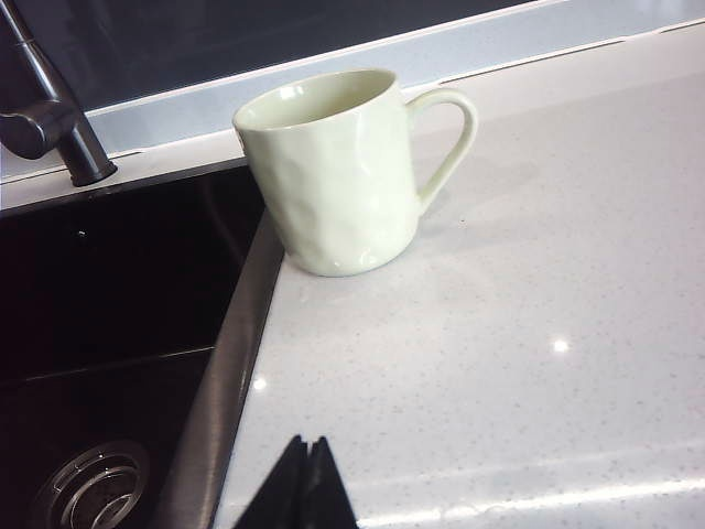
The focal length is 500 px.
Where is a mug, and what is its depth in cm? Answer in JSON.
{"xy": [336, 176], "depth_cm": 24.7}
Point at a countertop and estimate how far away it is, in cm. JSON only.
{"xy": [496, 330], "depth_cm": 22.4}
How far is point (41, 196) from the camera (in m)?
0.534
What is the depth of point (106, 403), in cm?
55.0
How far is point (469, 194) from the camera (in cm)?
33.1
